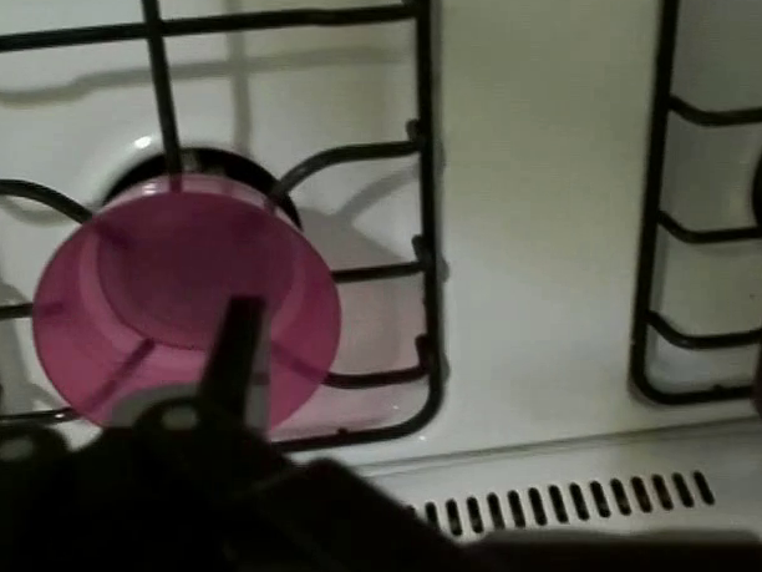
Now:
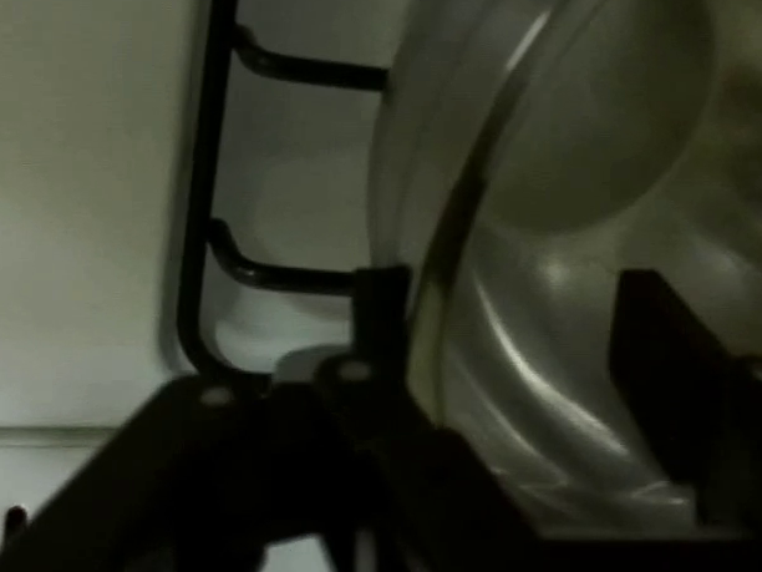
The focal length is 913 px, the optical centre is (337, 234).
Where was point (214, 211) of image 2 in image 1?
[651, 306]
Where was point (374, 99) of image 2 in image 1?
[740, 231]
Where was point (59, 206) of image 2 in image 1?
[572, 320]
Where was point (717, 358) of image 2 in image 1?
on the gripper
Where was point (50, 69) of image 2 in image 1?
[567, 253]
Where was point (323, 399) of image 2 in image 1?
on the gripper
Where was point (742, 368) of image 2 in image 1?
on the gripper
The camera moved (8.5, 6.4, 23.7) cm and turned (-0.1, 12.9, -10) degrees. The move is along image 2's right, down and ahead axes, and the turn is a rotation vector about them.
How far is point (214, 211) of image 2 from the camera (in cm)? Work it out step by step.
In image 1: (651, 306)
Lens distortion: small
With the camera's turn undone = (651, 306) rotated by (0.1, -12.9, 10) degrees = (419, 335)
Parallax in x = 419 - 214 = 205 px
Pixels from centre = 419 - 337 = 82 px
Depth = (focal length · move right - pixels from centre · move ahead) / parallax = (913 · 8.5 - 82 · 23.7) / 205 = (7760.5 - 1943.4) / 205 = 5817.1 / 205 = 28.4 cm
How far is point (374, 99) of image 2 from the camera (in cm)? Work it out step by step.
In image 1: (740, 231)
Lens distortion: small
With the camera's turn undone = (740, 231) rotated by (0.1, -12.9, 10) degrees = (509, 278)
Parallax in y = 278 - 99 = 179 px
Pixels from centre = 278 - 234 = 44 px
Depth = (focal length · move down - pixels from centre · move ahead) / parallax = (913 · 6.4 - 44 · 23.7) / 179 = (5843.2 - 1042.8) / 179 = 4800.4 / 179 = 26.8 cm
